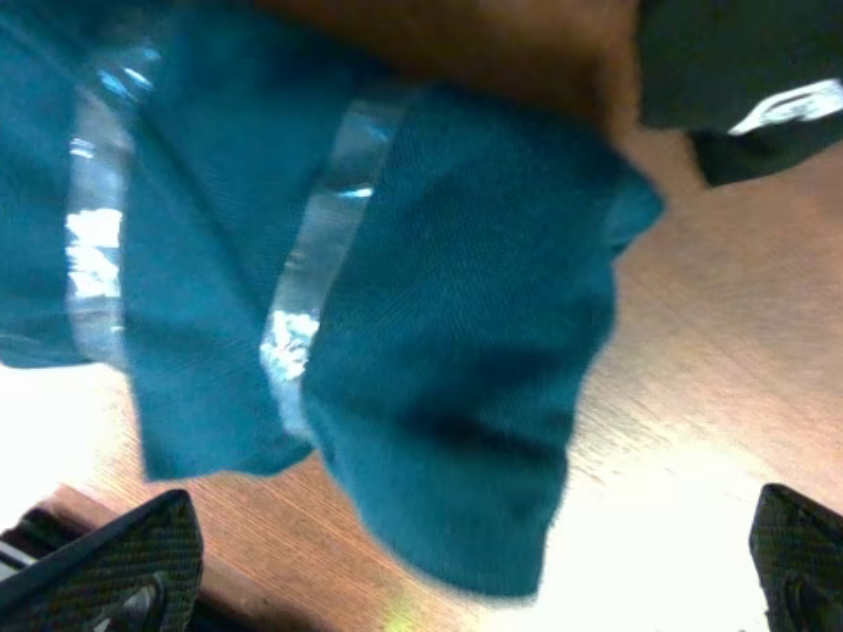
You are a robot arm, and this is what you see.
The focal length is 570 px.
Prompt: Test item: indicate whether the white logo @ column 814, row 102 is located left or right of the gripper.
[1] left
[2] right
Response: [2] right

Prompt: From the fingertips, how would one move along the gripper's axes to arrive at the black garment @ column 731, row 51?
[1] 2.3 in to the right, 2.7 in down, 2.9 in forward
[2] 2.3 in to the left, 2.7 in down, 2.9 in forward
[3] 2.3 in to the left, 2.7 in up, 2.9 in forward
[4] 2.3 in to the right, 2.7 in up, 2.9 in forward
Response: [4] 2.3 in to the right, 2.7 in up, 2.9 in forward

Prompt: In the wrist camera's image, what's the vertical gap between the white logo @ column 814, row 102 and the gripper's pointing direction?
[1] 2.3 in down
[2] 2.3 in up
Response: [2] 2.3 in up

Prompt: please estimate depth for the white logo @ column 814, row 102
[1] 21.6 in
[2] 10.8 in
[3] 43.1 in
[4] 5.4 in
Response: [4] 5.4 in

